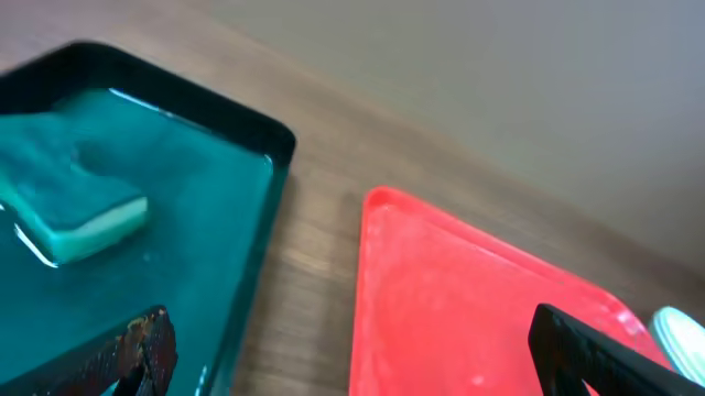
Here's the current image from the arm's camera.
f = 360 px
Question: Q: how far are the fingertips from the sponge? Reply in plain English.
Answer: 7.1 inches from the fingertips.

